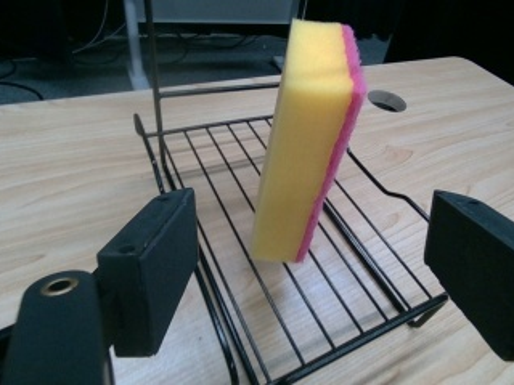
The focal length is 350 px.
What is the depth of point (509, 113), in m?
0.461
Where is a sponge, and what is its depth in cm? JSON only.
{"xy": [322, 92], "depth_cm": 12.5}
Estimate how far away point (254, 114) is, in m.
0.360
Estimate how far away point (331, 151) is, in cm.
14.0
